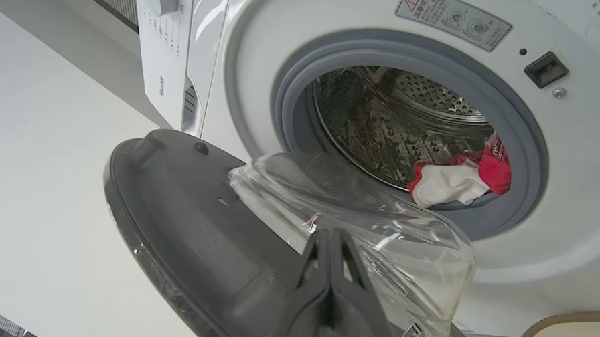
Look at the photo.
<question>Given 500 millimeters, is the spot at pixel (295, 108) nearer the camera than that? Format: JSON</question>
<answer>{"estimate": true}</answer>
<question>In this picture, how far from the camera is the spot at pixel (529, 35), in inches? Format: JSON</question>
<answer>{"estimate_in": 9.0}</answer>
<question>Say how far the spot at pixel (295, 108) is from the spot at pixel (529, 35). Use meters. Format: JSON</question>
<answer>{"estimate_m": 0.253}</answer>
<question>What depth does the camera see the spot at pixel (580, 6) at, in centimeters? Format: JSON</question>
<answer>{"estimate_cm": 19.6}</answer>
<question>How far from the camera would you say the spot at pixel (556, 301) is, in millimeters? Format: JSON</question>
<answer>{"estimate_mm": 393}</answer>
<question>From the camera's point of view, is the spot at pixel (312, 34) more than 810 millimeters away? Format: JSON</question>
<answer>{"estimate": false}</answer>
